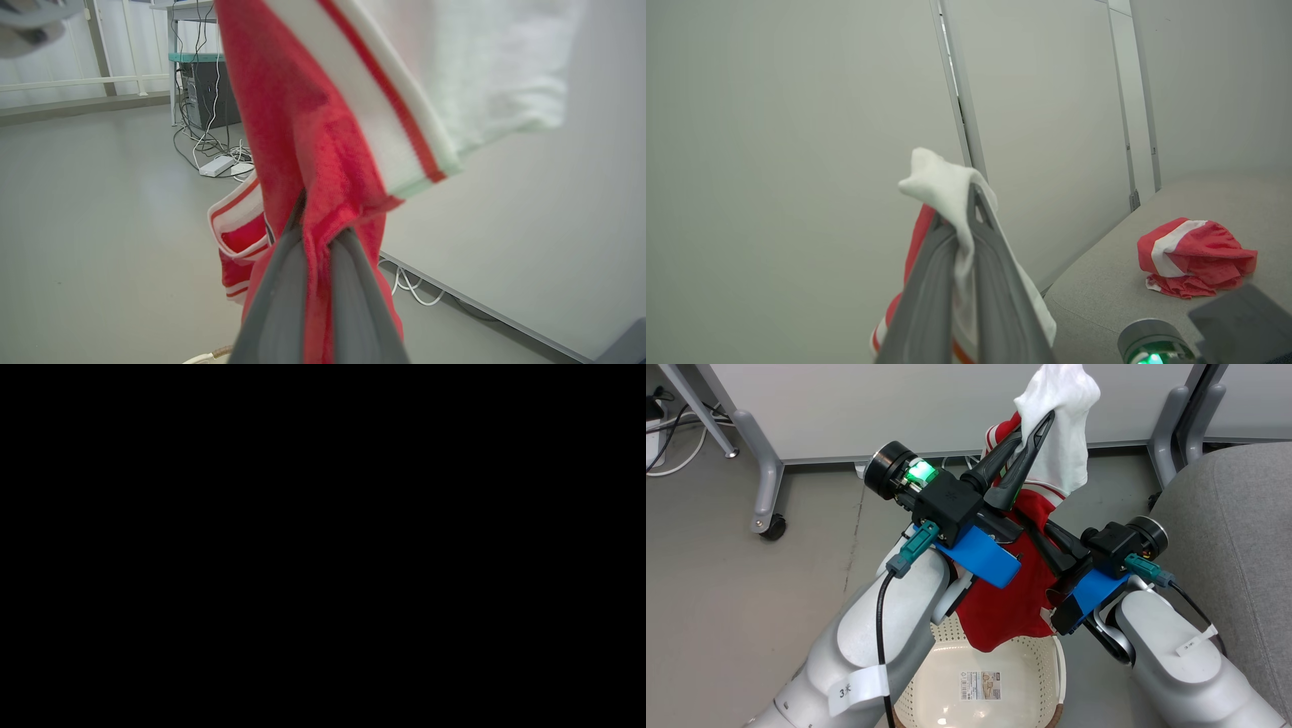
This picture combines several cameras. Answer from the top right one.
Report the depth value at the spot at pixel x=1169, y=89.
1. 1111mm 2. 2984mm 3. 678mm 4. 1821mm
1.
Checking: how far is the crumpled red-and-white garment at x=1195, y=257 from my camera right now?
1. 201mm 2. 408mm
2.
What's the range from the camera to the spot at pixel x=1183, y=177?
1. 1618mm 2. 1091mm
2.
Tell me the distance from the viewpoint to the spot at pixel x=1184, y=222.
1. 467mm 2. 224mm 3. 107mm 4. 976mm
1.
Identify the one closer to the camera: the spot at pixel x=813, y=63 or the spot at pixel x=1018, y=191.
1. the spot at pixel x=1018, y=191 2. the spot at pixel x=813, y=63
2.
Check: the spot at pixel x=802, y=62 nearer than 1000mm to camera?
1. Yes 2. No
1.
